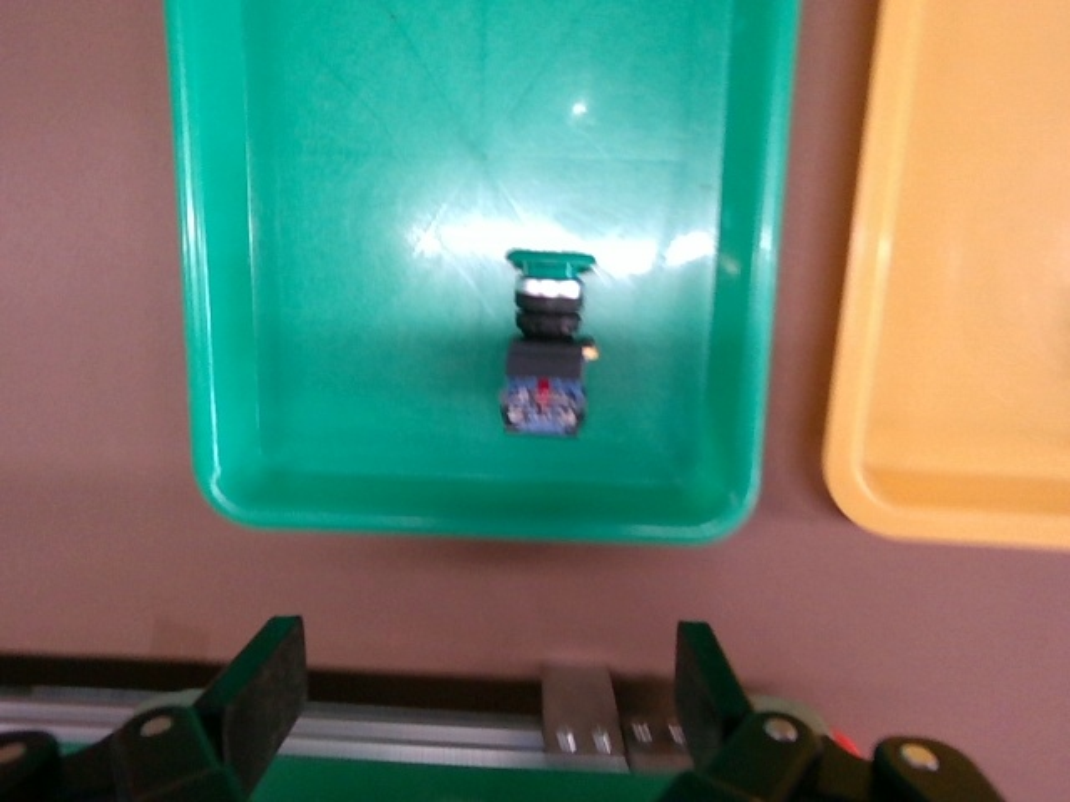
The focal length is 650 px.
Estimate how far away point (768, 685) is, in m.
0.325
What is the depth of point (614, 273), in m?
0.293
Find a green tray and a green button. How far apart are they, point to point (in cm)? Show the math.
Green tray: at (335, 251), depth ≈ 29.5 cm
Green button: at (544, 345), depth ≈ 27.1 cm
Offset across the image ≈ 10.6 cm
Depth offset = 29.5 - 27.1 = 2.4 cm
Distance = √(offset across the image² + depth offset²) = √(10.6² + 2.4²) = 10.9 cm
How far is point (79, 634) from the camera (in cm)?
33.0
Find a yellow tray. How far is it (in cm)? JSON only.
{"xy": [970, 335], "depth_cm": 29.3}
